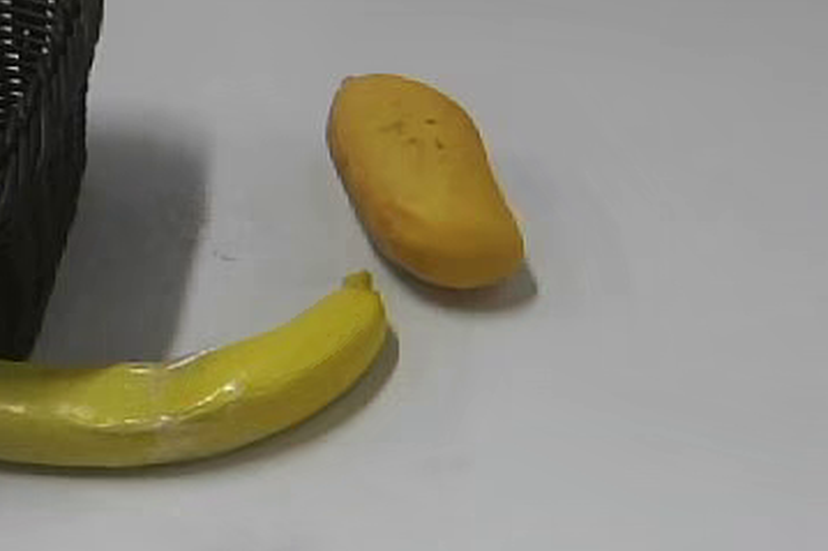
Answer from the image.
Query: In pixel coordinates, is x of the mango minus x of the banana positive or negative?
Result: positive
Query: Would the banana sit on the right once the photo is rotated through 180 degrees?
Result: yes
